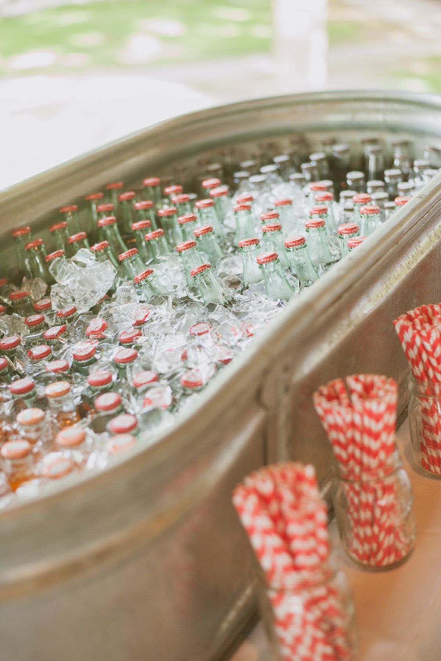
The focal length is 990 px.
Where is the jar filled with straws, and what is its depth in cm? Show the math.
Position in the image: (368, 469)
Edge pixels: (353, 375), (384, 568)
Size in the image = √((384 - 353)² + (568 - 375)²) = 195 px
Physical size ≈ 18.8 cm
Depth = focal length × physical size / size in the image = 990 × 18.8 / 195 = 95.4 cm
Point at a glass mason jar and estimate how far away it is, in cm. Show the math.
Position in the image: (375, 514)
Edge pixels: (377, 570), (395, 448)
Size in the image = √((395 - 377)² + (570 - 448)²) = 123 px
Physical size ≈ 12.1 cm
Depth = focal length × physical size / size in the image = 990 × 12.1 / 123 = 97.4 cm
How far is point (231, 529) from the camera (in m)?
0.889
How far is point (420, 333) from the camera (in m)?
1.022
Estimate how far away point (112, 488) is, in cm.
78.6
